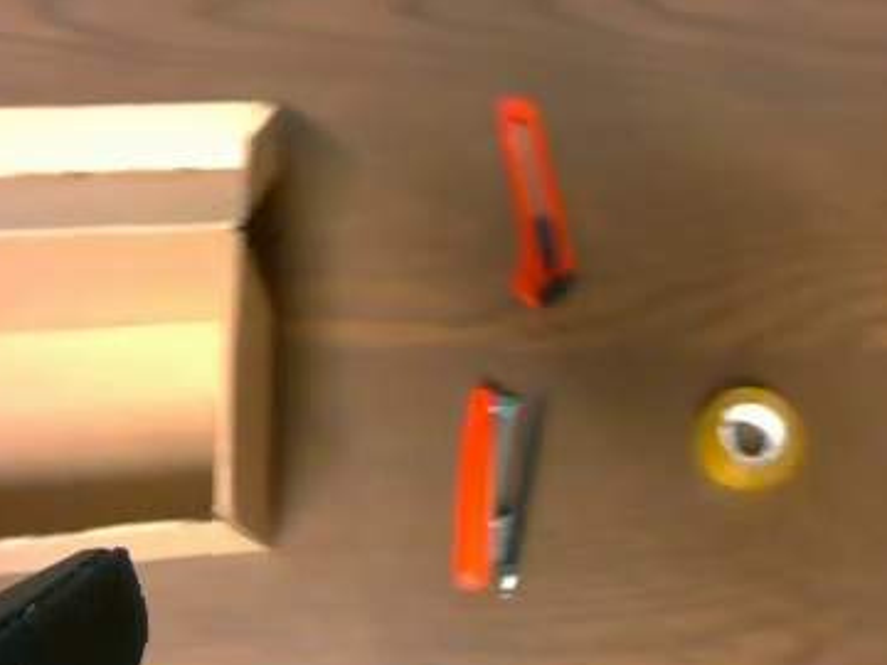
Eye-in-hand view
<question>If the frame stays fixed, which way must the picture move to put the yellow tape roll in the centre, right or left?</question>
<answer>left</answer>
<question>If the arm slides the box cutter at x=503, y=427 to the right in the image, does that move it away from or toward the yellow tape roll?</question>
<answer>toward</answer>
